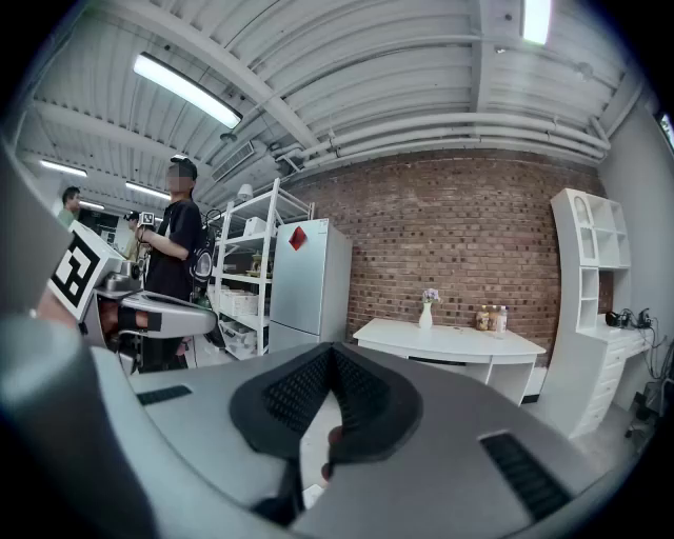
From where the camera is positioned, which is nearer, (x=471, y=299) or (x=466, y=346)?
(x=466, y=346)

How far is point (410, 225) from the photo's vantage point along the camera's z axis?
1439 mm

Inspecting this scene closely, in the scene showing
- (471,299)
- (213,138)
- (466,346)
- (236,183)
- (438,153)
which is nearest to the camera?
(466,346)

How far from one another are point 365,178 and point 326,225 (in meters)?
1.026

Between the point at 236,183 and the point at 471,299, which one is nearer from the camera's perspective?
the point at 471,299

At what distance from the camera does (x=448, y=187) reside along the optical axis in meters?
1.292

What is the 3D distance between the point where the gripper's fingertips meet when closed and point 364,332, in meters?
1.047

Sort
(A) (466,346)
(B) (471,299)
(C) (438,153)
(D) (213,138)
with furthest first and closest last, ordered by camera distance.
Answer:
(D) (213,138)
(C) (438,153)
(B) (471,299)
(A) (466,346)

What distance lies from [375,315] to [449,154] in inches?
74.29

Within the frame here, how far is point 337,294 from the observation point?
4.386 feet

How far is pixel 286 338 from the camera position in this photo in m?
1.198

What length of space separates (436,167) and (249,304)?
2.465 metres

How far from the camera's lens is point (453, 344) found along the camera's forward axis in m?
0.784

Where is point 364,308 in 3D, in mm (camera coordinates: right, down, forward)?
(298, 427, 1553)

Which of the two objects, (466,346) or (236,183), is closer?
(466,346)

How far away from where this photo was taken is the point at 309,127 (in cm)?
170.0

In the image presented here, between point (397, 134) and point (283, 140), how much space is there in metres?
1.515

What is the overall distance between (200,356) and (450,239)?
3116mm

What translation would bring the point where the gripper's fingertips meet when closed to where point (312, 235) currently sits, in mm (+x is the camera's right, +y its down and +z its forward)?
(-164, -286, 1079)

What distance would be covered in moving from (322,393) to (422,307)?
1.478m

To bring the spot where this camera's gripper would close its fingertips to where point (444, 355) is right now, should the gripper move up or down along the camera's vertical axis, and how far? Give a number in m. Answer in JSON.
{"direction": "down", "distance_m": 0.459}

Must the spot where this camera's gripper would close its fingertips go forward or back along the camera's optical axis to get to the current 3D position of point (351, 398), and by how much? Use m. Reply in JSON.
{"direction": "back", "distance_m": 0.028}

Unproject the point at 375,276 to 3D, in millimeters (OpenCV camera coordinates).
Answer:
(397, 100, 1545)

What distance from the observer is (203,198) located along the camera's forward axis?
11.384 ft

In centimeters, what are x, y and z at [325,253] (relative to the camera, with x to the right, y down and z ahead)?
(-6.4, -9.2, 112.9)

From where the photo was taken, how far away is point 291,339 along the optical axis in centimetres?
117.7

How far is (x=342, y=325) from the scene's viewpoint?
1476 mm
